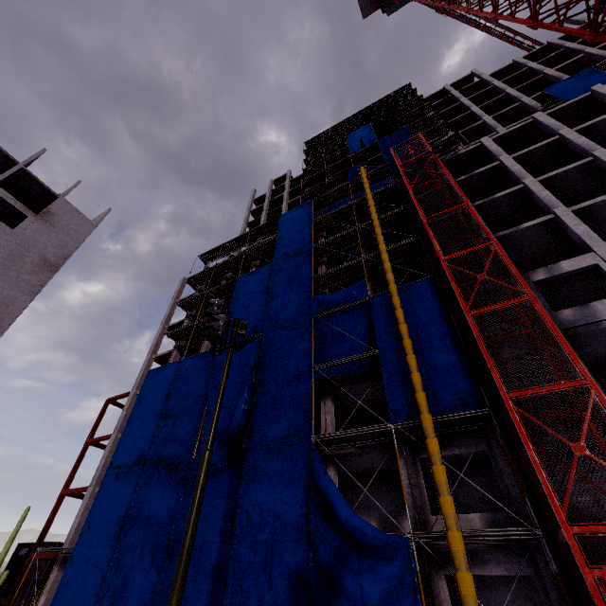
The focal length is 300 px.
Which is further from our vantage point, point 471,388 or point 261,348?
point 261,348

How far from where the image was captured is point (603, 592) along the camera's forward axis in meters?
7.57

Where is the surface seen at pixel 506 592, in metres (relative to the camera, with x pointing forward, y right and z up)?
(12.91, 8.65, -12.32)

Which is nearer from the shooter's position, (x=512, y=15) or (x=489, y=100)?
(x=512, y=15)

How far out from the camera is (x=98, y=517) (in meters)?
18.7

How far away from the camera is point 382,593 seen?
10250 millimetres

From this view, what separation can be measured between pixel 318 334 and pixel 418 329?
21.0 ft

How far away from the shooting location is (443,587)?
1108cm

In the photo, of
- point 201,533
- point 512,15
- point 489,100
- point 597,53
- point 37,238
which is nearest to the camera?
point 201,533

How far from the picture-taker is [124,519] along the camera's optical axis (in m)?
17.6

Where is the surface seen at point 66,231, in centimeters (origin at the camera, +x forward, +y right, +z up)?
(3177, -2477, 749)

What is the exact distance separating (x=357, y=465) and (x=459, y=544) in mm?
7689

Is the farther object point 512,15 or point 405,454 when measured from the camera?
point 512,15

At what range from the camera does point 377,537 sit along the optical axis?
11.0 meters

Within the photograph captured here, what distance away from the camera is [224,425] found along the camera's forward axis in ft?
58.9

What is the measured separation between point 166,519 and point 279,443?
751 centimetres

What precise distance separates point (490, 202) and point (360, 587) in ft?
78.7

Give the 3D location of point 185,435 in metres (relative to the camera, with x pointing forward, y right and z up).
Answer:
(19.44, -7.56, -8.47)

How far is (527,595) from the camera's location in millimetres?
12578

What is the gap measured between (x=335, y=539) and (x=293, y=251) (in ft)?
67.5

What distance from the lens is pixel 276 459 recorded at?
15289 mm

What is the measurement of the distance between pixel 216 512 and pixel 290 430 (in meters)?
5.30

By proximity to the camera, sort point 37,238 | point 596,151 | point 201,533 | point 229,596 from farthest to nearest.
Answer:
point 37,238
point 596,151
point 201,533
point 229,596
